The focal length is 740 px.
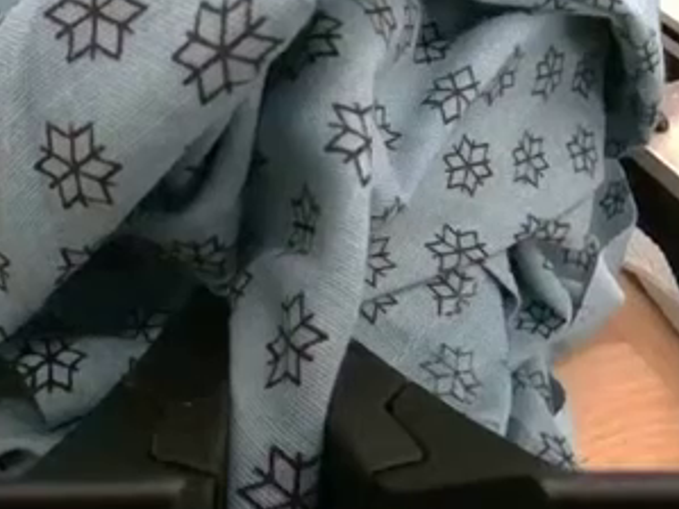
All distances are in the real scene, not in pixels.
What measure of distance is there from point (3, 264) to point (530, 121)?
7.9 centimetres

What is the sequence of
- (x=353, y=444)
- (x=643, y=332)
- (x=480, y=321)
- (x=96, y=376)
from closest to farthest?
1. (x=353, y=444)
2. (x=96, y=376)
3. (x=480, y=321)
4. (x=643, y=332)

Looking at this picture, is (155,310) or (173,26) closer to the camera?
(173,26)

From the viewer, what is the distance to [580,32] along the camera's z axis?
0.383 ft

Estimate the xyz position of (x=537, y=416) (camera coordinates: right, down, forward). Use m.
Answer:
(0.031, 0.026, 0.132)

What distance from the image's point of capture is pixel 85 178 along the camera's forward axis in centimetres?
7.2

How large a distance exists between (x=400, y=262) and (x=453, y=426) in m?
0.040

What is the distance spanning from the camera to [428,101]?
4.10 inches

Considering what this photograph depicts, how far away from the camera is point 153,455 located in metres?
0.060

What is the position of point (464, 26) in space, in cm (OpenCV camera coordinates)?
(1.7, -3.2, 10.9)

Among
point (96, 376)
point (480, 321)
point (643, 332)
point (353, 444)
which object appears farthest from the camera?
point (643, 332)

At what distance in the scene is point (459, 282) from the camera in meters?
0.114

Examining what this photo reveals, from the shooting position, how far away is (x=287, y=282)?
7.7 centimetres

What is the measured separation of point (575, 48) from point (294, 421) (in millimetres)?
75

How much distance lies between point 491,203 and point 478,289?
0.013m

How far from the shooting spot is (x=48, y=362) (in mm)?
95

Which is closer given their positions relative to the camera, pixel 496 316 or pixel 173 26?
pixel 173 26

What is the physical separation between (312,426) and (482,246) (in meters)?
0.052

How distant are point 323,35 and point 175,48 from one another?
0.017 metres

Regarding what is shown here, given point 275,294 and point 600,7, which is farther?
point 600,7

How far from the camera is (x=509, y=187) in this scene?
0.117 meters

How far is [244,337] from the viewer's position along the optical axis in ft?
0.254

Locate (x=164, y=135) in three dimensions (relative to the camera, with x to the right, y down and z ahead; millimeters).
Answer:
(-17, -12, 70)
